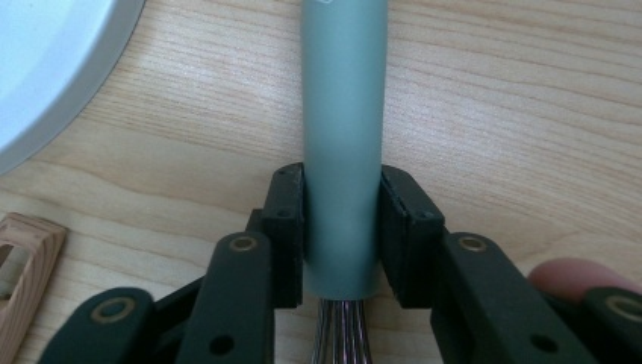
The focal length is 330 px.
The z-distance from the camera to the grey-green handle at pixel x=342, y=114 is 7.8 centimetres.
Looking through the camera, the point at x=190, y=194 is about 11.0 centimetres away.
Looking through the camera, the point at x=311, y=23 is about 7.8 centimetres away.
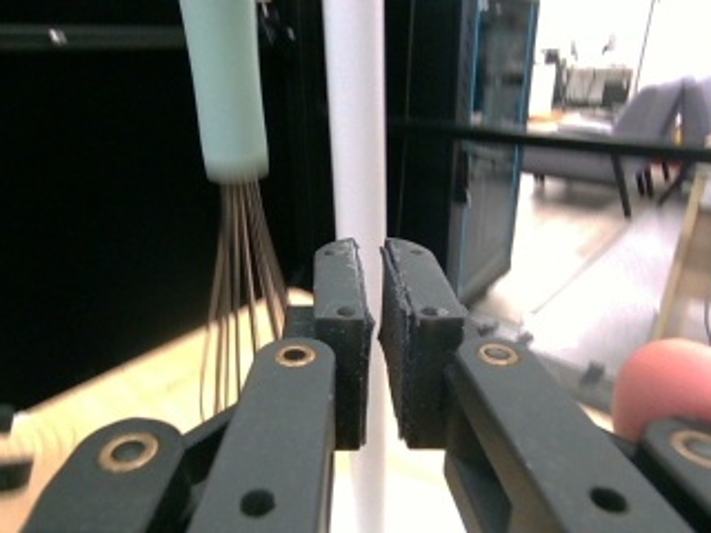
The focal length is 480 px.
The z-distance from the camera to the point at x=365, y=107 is 16.1 centimetres.
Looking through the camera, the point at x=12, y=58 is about 89.4 centimetres away.
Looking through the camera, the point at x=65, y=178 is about 102.8 centimetres away.
